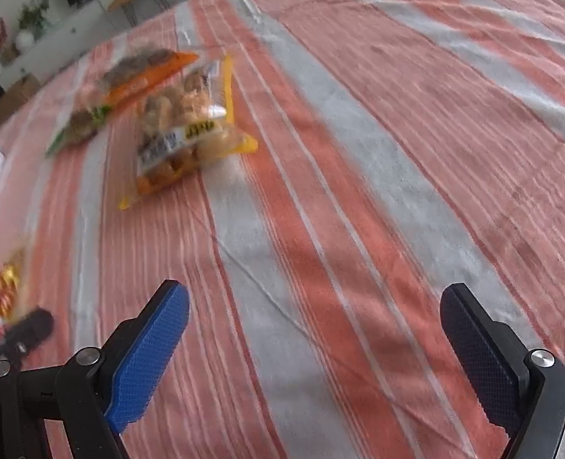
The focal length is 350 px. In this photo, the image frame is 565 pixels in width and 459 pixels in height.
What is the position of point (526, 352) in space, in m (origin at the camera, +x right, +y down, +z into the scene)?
(0.061, 0.034, 0.068)

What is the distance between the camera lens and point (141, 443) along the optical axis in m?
0.13

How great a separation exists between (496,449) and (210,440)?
4.37 inches

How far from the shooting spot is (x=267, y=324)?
14.5 cm

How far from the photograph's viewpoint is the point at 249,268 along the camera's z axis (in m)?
0.16

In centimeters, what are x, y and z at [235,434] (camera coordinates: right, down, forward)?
(-2.1, 8.4, 12.3)

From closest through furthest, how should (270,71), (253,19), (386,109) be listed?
(386,109)
(270,71)
(253,19)

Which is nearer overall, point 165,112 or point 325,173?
point 325,173

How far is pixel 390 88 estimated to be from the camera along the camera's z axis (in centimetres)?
19.8

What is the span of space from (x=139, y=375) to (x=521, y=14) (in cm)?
35.4

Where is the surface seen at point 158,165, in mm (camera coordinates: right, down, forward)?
(-76, -37, 199)

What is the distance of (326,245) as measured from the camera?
0.511 ft

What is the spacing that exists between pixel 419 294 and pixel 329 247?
46mm

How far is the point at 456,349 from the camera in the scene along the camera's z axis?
9.4 cm

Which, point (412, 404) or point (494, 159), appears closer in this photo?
point (412, 404)

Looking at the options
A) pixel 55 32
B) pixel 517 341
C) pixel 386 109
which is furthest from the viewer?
pixel 55 32

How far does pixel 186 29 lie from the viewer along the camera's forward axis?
373 millimetres

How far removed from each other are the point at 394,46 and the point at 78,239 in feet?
0.90

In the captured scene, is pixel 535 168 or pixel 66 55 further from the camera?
pixel 66 55

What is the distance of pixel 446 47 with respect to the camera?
205 millimetres

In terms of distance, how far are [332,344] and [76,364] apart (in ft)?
0.31

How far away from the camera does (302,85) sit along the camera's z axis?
0.745 feet

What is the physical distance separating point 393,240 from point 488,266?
0.04 m
